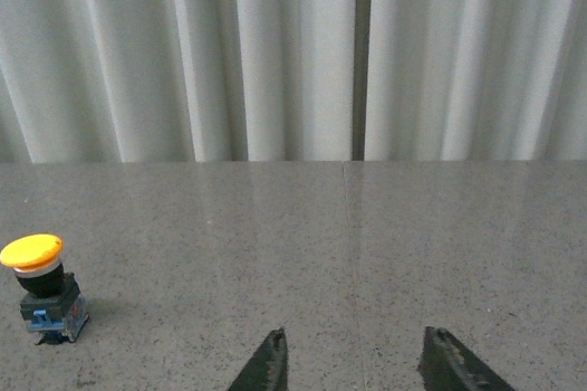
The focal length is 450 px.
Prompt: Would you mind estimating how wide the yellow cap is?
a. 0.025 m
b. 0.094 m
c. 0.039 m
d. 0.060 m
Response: c

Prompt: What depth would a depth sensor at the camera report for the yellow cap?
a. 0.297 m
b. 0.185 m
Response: a

